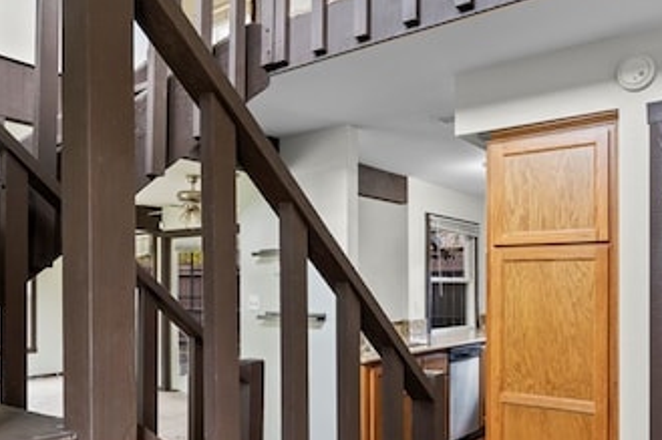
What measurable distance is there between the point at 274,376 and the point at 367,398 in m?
0.65

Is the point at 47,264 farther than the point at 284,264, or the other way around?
the point at 47,264

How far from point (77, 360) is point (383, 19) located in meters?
2.09

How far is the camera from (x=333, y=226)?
4.08 m

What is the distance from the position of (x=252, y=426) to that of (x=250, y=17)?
2.52 meters

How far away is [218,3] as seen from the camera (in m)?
5.13

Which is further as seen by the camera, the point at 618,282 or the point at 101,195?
the point at 618,282

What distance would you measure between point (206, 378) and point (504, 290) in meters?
2.14

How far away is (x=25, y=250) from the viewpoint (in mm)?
1294

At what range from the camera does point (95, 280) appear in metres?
0.84

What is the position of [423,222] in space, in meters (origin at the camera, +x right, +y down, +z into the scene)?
(0.85, 0.03, 5.83)

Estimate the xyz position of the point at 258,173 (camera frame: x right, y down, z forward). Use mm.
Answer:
(-136, -83, 1210)

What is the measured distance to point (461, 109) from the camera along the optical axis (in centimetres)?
312

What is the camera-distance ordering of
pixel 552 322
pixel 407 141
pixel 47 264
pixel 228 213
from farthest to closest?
pixel 407 141 → pixel 552 322 → pixel 47 264 → pixel 228 213

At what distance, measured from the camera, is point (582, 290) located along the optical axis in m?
2.71

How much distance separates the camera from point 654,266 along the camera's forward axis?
8.32 feet

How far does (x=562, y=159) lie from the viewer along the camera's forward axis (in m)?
2.83

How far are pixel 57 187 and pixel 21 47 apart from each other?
2274mm

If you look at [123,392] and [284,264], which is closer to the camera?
[123,392]

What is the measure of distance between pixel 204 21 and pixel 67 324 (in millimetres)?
1651

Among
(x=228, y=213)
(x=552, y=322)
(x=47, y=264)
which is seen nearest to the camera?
(x=228, y=213)

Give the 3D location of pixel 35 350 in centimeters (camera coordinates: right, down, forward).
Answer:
(-367, 164, 775)

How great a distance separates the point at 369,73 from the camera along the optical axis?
10.0 feet
